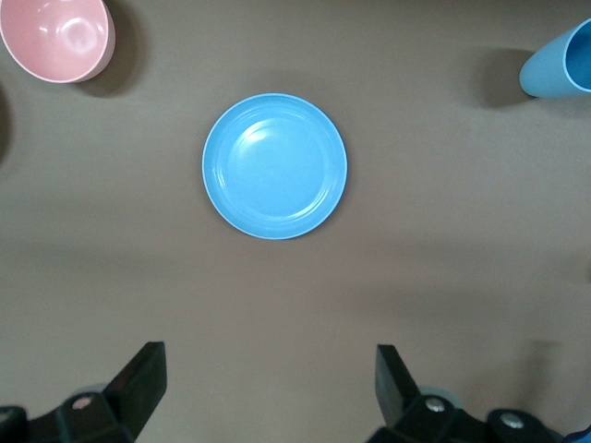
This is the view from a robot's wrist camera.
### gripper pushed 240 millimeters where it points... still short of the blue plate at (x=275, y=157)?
yep

